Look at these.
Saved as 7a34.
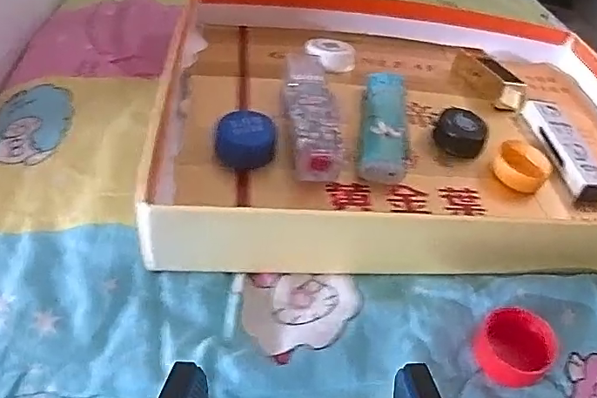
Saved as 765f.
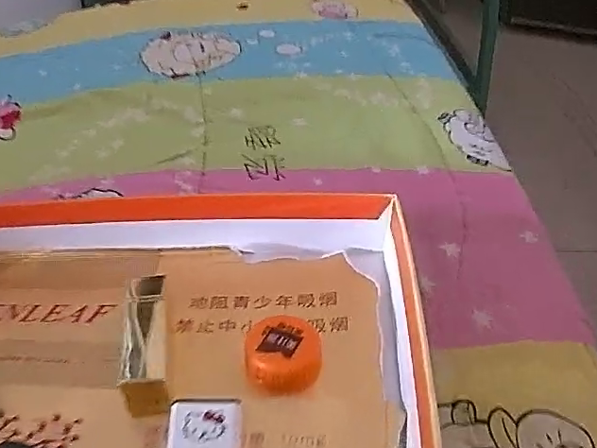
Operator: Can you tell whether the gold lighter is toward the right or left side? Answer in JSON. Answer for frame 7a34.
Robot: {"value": "right"}
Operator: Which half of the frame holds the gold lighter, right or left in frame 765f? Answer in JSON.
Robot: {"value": "left"}
